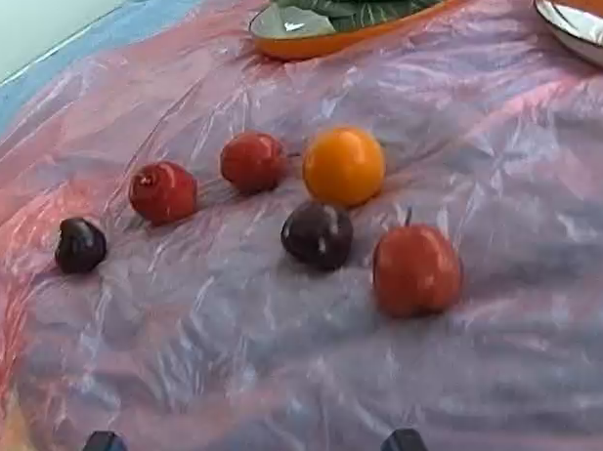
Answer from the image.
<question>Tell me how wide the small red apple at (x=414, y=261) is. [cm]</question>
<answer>3.2 centimetres.</answer>
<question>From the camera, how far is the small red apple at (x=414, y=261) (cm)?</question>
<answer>20.5 centimetres.</answer>
